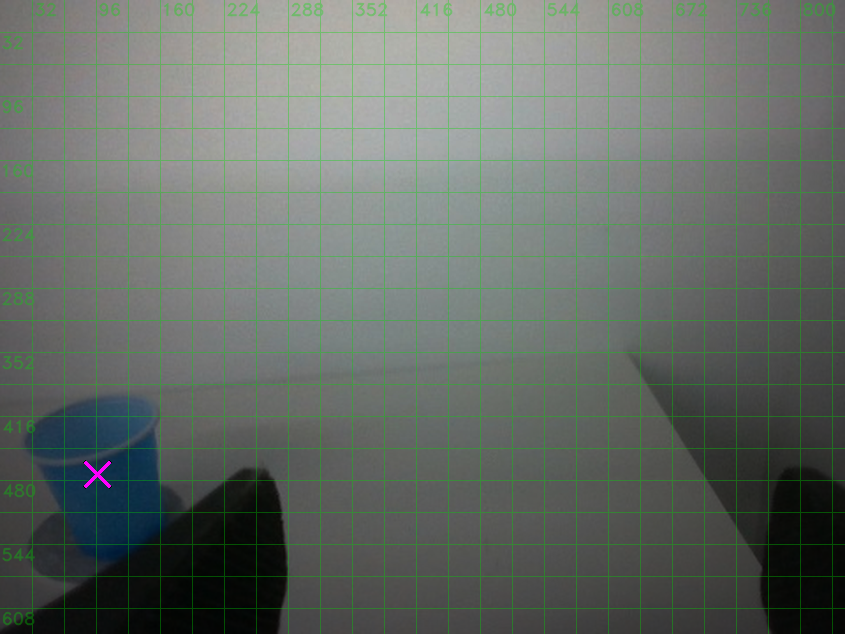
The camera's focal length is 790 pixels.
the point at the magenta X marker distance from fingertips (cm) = 37.4
